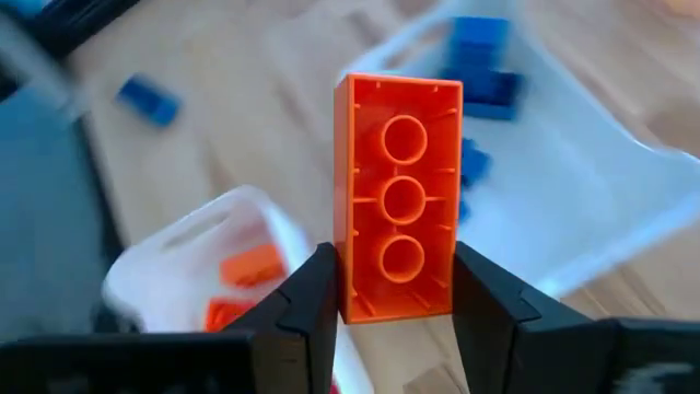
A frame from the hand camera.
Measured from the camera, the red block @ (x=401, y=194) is 95 millimeters away.
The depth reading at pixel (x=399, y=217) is 93 millimeters.
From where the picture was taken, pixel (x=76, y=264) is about 368 millimeters away.
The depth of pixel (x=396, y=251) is 95 millimeters.
